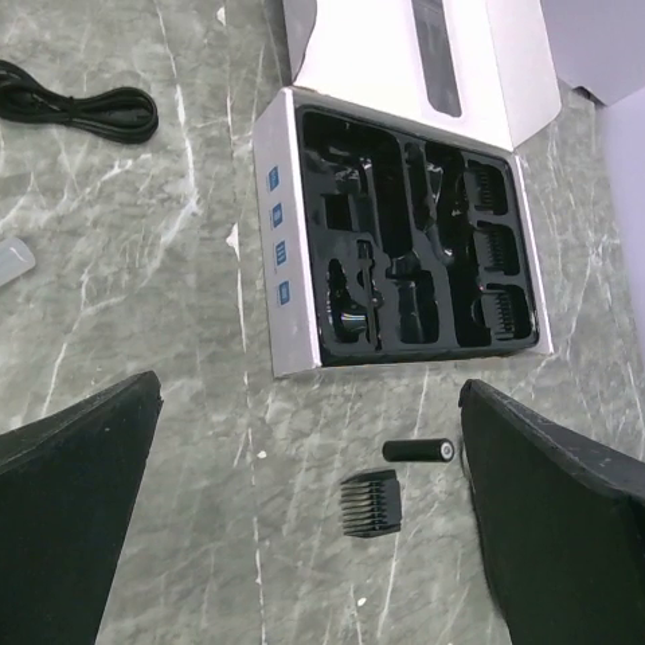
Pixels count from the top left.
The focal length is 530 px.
Would the small white bottle come within reach after the fingertips travel 0.1m straight toward it? Return JSON. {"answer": false}
Imagine someone sliding the small white bottle over to the white box near (359, 63). Right or left, in the image? Return JSON. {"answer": "right"}
Is the white box near (359, 63) located up or down from the small white bottle, as seen in the picture? Return JSON. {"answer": "up"}
